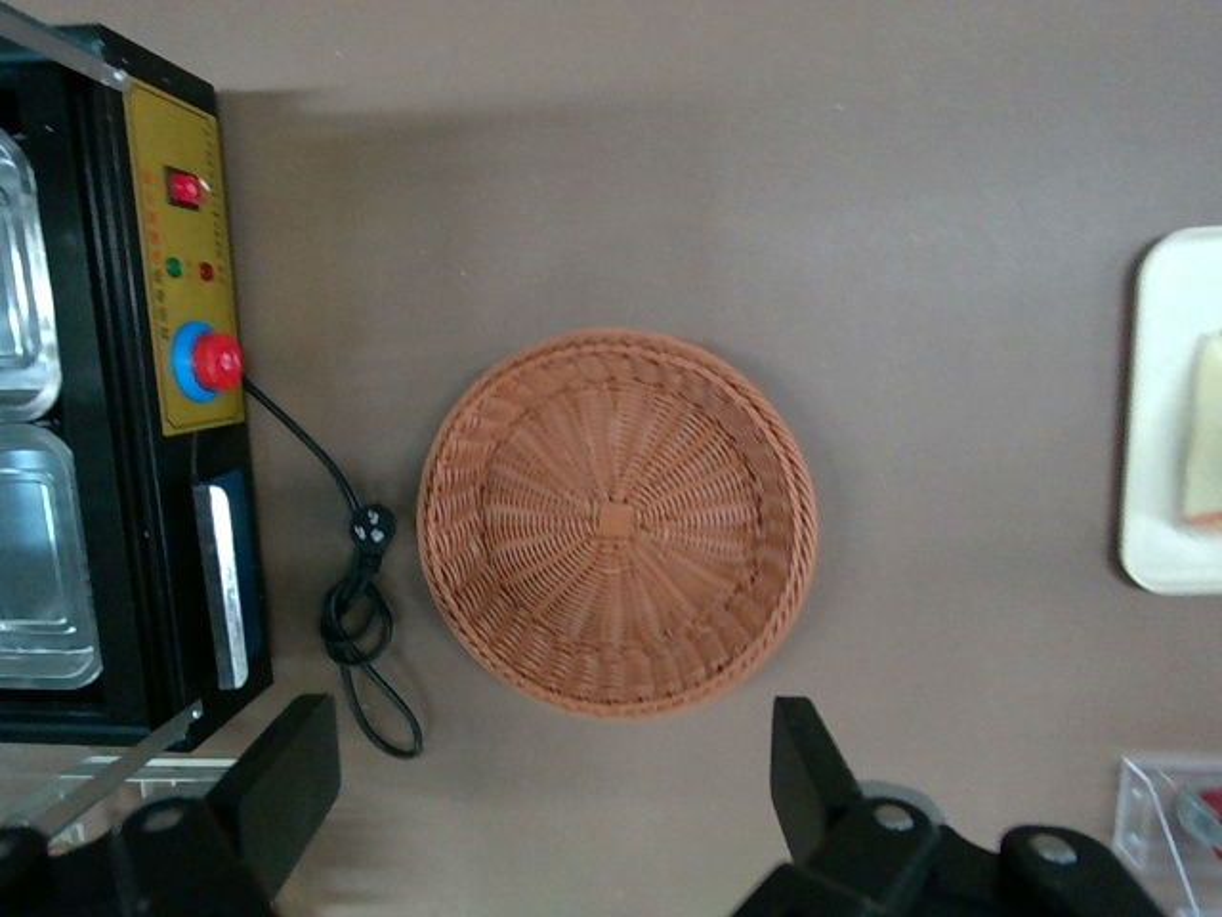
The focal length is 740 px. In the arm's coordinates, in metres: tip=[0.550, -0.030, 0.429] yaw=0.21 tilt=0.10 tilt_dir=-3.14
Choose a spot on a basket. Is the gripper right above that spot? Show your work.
Basket: at (615, 520)
Spot straight below the gripper: (651, 459)
Offset right in the picture ≈ -0.028 m
Offset up in the picture ≈ -0.048 m
Picture right, in the arm's axes = (cos(yaw), sin(yaw)) = (cos(0.21), sin(0.21)) = (0.978, 0.208)
Picture up, in the arm's axes = (-sin(yaw), cos(yaw)) = (-0.208, 0.978)
Move = offset right × picture right + offset up × picture up = -0.028 × (0.978, 0.208) + (-0.048) × (-0.208, 0.978) = (-0.017, -0.053) m
Goal = tip + move = (0.550, -0.030) + (-0.017, -0.053) = (0.533, -0.083) m
Distance to move = √((-0.017)² + (-0.053)²) = 0.056 m
Lined up (within 0.02 m)? 0.056 ≥ 0.02, so no
